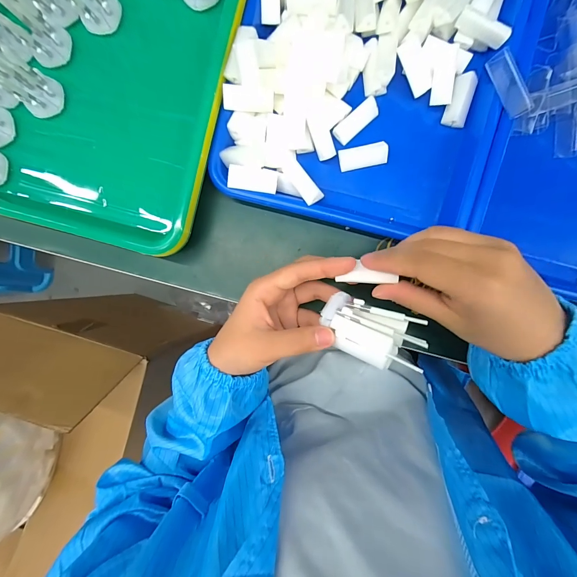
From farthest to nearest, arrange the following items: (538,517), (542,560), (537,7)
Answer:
(537,7)
(538,517)
(542,560)

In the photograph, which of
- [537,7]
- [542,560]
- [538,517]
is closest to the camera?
[542,560]

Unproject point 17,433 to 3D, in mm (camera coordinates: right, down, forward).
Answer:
(-409, 219, 475)

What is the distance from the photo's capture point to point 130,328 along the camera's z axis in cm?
70.3

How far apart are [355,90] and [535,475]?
1.371 feet

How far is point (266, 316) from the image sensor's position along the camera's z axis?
0.251m

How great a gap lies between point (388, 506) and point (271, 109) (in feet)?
1.140

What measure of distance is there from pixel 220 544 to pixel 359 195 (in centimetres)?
30.5

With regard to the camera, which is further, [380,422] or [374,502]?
[380,422]

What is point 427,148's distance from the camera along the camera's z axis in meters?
0.315

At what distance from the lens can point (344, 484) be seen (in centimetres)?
24.3

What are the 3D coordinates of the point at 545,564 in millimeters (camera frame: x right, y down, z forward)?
(168, 181, 206)

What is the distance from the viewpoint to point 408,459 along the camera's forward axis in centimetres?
27.6

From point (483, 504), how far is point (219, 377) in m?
0.204

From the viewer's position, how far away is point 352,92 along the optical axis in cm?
31.0

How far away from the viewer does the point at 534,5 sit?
279mm

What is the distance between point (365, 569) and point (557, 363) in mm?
176

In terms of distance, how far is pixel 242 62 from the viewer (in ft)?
0.870

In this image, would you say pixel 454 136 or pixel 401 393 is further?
pixel 401 393

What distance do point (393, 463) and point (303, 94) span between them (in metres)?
0.339

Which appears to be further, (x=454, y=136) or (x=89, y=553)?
(x=454, y=136)

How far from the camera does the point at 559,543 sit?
0.218 metres

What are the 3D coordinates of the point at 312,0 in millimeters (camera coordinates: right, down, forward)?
(22, -259, 282)
